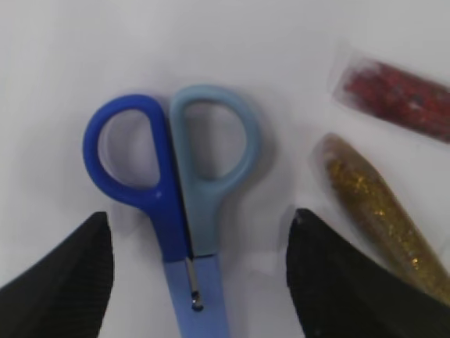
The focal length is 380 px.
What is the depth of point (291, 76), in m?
0.113
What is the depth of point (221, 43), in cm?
11.2
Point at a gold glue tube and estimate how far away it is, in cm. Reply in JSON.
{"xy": [380, 218], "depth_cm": 11.2}
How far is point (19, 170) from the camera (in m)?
0.128
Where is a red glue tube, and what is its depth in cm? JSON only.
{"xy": [399, 97], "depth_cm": 10.3}
